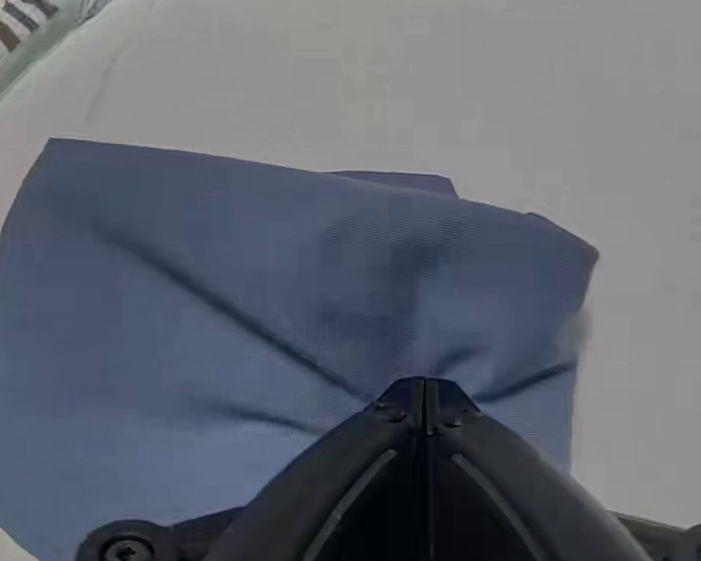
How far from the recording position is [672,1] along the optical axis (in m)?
0.196

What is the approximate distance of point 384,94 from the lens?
0.699ft

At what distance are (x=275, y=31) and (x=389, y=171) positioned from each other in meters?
0.206

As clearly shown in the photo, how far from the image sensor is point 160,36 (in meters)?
0.391

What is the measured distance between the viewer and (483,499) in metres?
0.070

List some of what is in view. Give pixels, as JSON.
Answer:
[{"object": "T-shirt", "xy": [223, 304]}]

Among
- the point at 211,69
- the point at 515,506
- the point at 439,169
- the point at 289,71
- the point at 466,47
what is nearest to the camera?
the point at 515,506

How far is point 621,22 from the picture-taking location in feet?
0.640

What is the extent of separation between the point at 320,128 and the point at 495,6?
0.159 m

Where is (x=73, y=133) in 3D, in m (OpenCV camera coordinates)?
(-0.254, -0.114, 0.320)

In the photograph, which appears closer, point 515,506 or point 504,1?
point 515,506

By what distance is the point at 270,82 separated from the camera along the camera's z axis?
0.836 ft

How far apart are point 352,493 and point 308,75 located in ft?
0.789

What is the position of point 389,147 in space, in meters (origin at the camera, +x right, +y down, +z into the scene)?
(0.017, -0.061, 0.190)

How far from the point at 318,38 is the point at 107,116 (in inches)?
7.59

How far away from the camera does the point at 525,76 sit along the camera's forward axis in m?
0.191

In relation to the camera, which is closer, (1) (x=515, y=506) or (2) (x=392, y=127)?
(1) (x=515, y=506)

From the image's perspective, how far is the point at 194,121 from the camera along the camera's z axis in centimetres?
25.6
